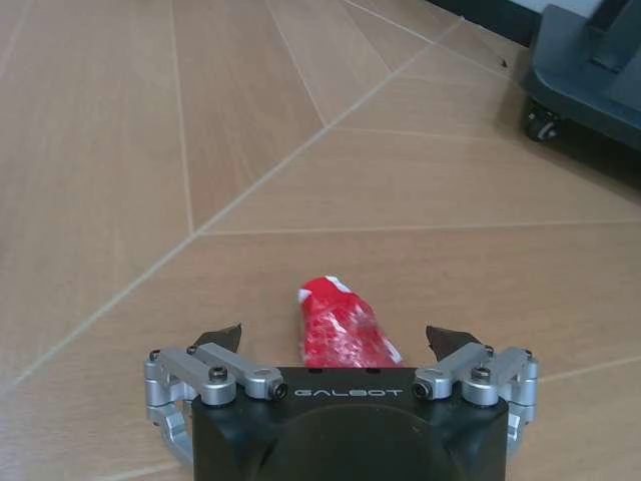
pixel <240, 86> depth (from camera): 394 millimetres.
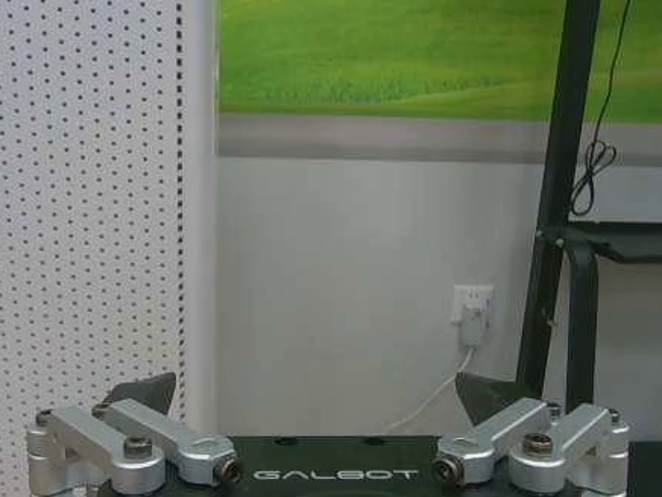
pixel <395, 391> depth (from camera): 1331 millimetres.
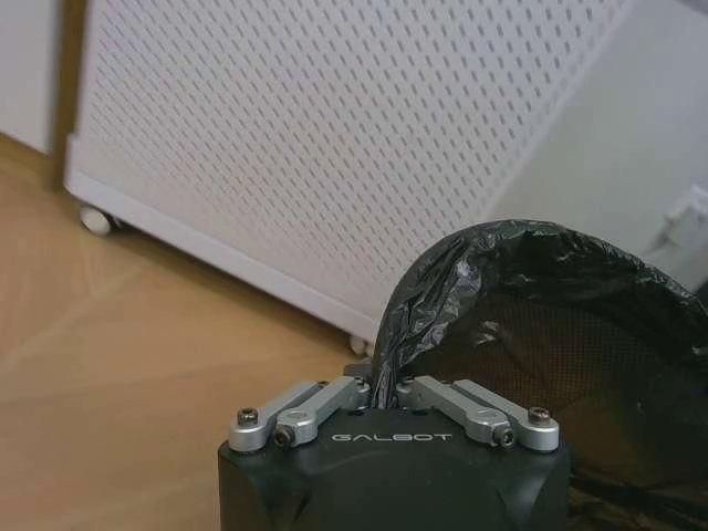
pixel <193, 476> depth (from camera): 454 millimetres.
